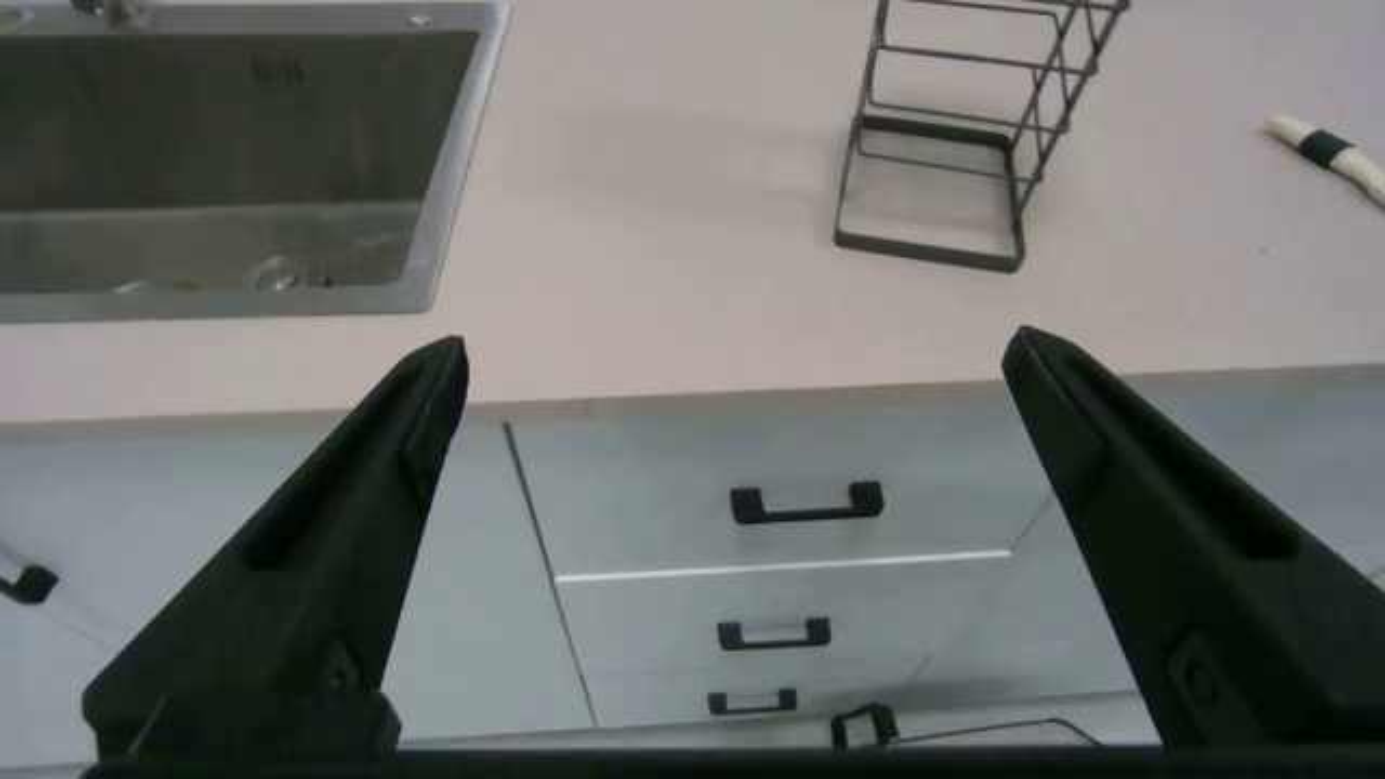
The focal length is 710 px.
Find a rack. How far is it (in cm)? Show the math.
Position in the image: (992, 130)
Endpoints: (861, 99), (1056, 138)
Span in pixels = √((1056 − 861)² + (138 − 99)²) = 199 px
True span ≈ 14.8 cm
Distance = focal length × true span ÷ span in pixels = 710 × 14.8 ÷ 199 = 52.8 cm
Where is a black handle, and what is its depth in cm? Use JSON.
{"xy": [868, 496], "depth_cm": 45.6}
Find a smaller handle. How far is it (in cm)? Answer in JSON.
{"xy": [786, 704], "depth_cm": 79.9}
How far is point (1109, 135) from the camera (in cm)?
53.2
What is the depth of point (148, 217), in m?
0.69
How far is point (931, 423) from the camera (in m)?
0.40
